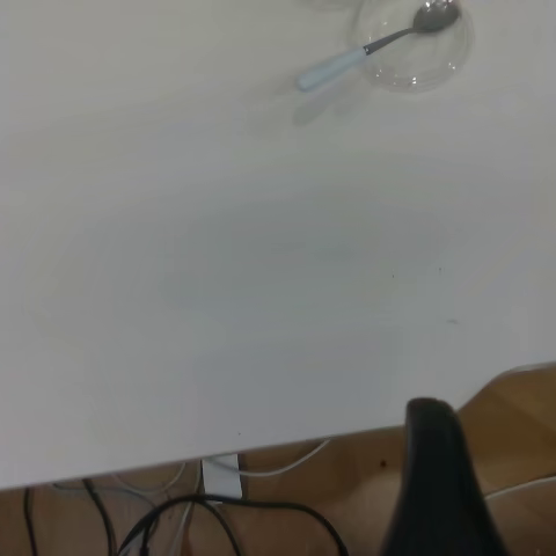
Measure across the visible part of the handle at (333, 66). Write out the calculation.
Actual span ≈ 5.7 cm
Opposite edges: (297, 86), (364, 50)
Apparent span = √((364 - 297)² + (86 - 50)²) = 76 px
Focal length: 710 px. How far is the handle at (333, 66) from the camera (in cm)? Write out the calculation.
Depth = focal length × actual span / apparent span = 710 × 5.7 / 76 = 53.2 cm
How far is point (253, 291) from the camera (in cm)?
47.4
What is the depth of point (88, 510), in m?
1.28
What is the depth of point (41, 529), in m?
1.28
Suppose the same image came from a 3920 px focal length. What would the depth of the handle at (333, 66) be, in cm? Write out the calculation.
Depth = focal length × actual span / apparent span = 3920 × 5.7 / 76 = 294.0 cm
